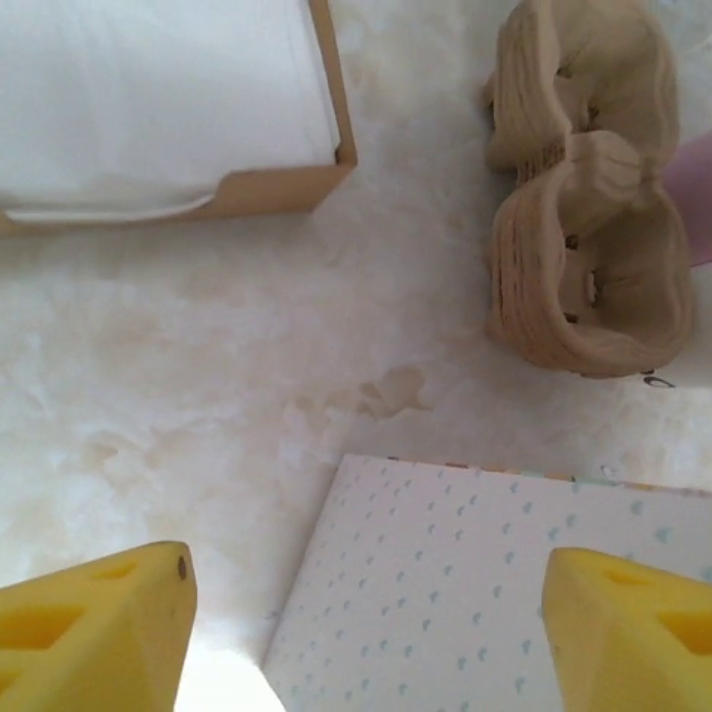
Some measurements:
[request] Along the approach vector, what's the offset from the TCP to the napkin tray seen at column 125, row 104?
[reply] 18.3cm
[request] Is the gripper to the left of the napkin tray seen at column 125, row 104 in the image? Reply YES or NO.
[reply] NO
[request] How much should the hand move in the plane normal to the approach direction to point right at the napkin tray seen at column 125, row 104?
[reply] 9.8cm left, 6.2cm up
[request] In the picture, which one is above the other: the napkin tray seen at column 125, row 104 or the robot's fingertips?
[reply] the napkin tray seen at column 125, row 104
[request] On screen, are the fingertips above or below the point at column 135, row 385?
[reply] below
